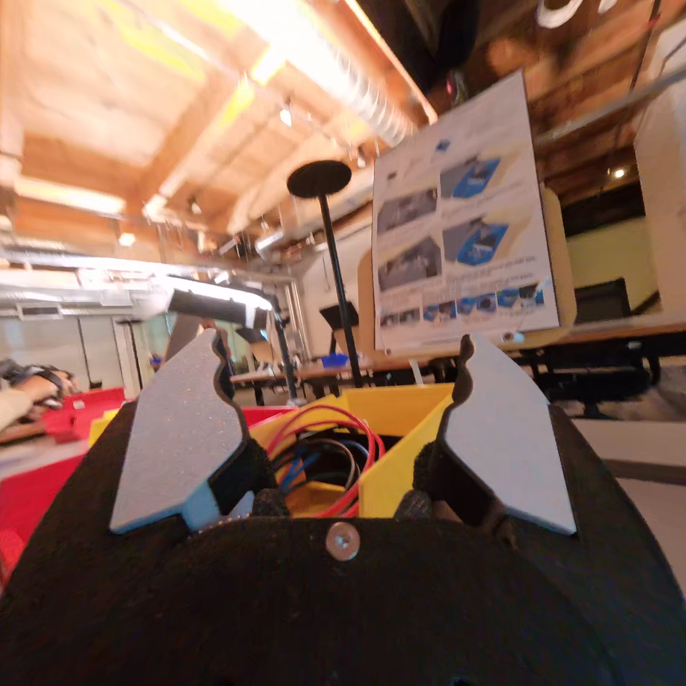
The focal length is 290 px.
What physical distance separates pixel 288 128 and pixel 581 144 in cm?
467.9

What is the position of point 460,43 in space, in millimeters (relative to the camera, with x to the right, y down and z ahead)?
(872, -2223, 2133)

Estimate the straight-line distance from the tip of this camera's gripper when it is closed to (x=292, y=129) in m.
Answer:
4.115

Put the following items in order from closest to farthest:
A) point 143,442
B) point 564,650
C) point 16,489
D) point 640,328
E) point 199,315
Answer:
point 564,650
point 143,442
point 16,489
point 199,315
point 640,328

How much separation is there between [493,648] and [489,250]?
0.484 m

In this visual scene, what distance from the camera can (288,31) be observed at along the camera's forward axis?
5.281ft

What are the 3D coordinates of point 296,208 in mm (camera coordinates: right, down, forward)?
(-673, -1921, 4122)

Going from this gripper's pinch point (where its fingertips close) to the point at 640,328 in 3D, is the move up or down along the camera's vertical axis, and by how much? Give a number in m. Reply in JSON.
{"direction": "up", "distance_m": 0.053}

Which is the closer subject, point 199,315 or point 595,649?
point 595,649

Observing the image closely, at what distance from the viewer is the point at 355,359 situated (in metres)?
1.790

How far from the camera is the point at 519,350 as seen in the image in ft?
5.604

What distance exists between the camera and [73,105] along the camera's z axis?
2608 millimetres

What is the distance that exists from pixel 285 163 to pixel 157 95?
152.1cm

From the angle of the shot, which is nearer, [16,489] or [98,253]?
[16,489]

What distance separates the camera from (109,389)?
164.8 cm

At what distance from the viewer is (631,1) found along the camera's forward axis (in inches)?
100.80

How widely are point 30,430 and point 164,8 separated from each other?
2.853 metres

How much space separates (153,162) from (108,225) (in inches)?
63.53

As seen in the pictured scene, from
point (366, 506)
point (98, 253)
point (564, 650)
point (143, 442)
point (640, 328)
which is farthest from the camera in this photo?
point (98, 253)

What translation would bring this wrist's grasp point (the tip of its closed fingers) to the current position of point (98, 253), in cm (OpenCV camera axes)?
(-332.3, -120.5, 377.2)

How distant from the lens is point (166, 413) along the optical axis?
0.079 meters

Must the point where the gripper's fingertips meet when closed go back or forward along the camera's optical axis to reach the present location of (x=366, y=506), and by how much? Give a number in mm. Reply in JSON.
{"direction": "forward", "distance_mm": 49}

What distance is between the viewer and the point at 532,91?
317.5 centimetres

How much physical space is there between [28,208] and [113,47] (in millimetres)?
2790

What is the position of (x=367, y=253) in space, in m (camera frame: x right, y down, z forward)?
(0.051, -0.184, 0.595)

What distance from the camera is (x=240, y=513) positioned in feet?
0.533

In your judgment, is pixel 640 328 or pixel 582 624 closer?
pixel 582 624
